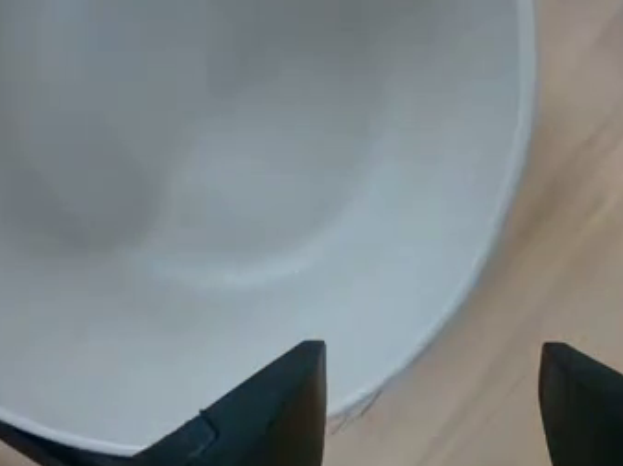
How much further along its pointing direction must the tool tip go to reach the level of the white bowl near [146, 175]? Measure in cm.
9.2 centimeters
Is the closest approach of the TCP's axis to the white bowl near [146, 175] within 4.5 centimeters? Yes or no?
no
